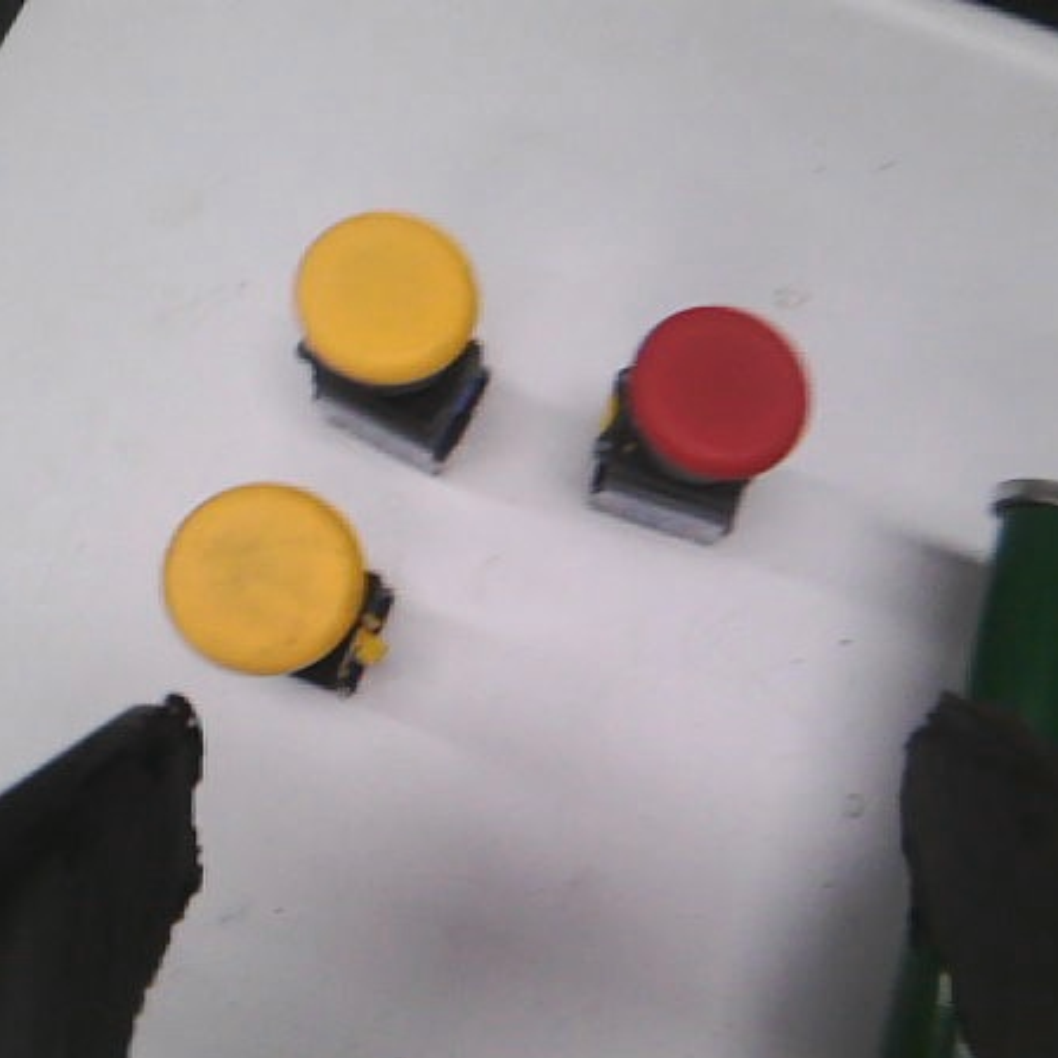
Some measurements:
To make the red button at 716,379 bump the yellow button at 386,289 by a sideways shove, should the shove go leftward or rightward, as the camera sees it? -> leftward
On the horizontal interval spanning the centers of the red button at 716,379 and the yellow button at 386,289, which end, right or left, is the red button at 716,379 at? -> right
